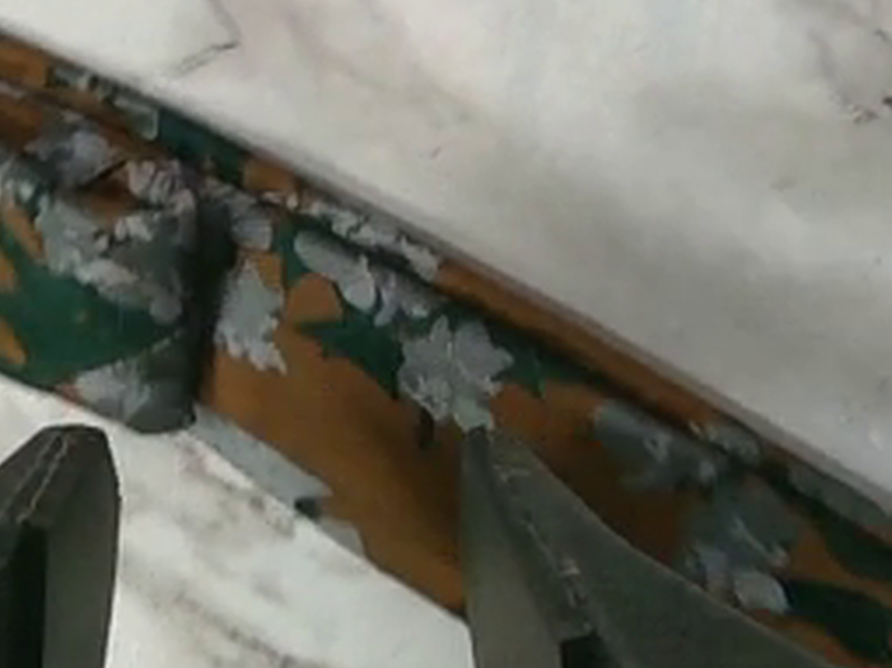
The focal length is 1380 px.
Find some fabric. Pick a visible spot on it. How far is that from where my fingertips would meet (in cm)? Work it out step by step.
Where the fingertips would meet: pixel (278, 462), depth ≈ 14.9 cm
Fabric: pixel (124, 257), depth ≈ 17.0 cm
Ahead = object depth - fingertip depth = 17.0 - 14.9 = 2.1 cm
Right of the fingertips ≈ -2.0 cm
Down from the fingertips ≈ -2.3 cm
Straight-line distance = √(ahead² + right² + down²) = √(2.1² + (-2.0)² + (-2.3)²) = 3.7 cm
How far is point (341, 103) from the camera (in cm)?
17.4
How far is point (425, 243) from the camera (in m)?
0.173
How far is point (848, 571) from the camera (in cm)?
14.5
